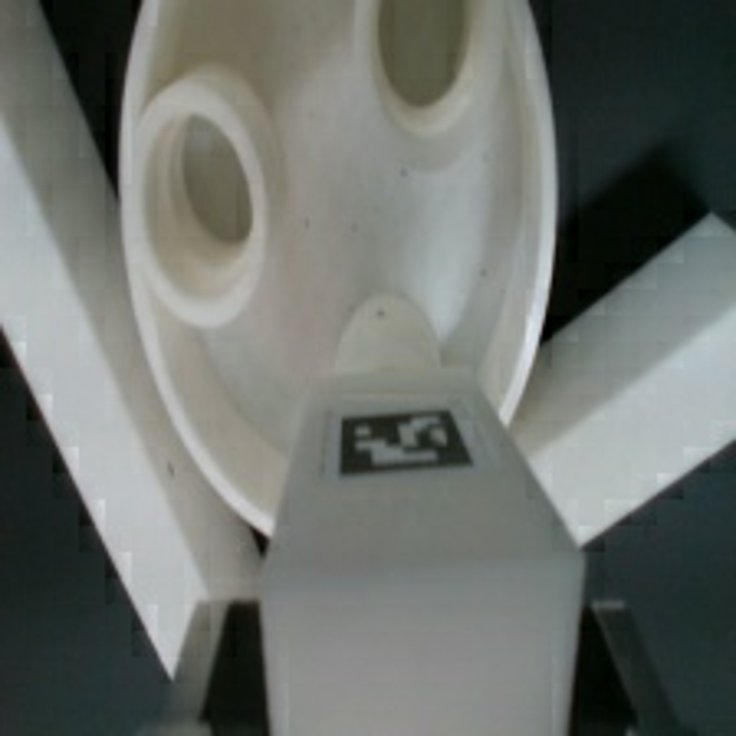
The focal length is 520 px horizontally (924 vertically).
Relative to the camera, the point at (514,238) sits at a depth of 13.4 centimetres.
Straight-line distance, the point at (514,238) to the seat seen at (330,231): 4.9 centimetres.
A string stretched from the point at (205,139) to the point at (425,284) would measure 6.4 centimetres.
